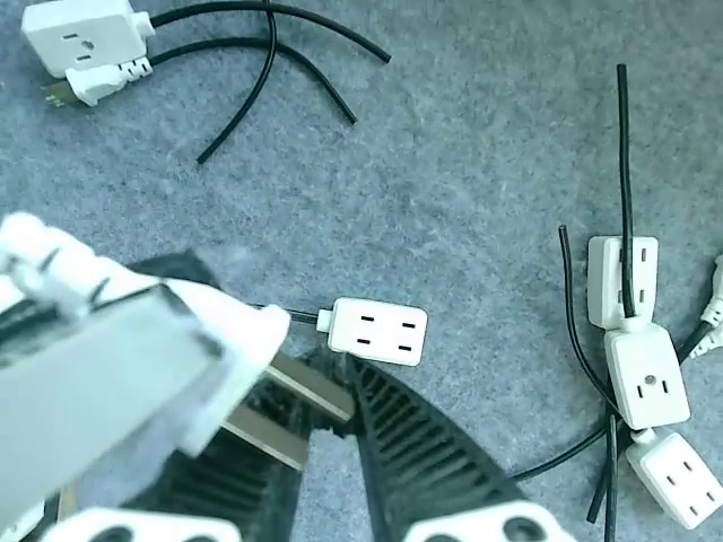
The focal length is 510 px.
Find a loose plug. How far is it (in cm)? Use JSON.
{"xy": [98, 76], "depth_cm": 25.8}
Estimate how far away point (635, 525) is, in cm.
29.7
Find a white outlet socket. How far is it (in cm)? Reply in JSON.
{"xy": [373, 331], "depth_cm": 26.5}
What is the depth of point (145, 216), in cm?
27.4
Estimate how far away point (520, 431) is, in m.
0.29
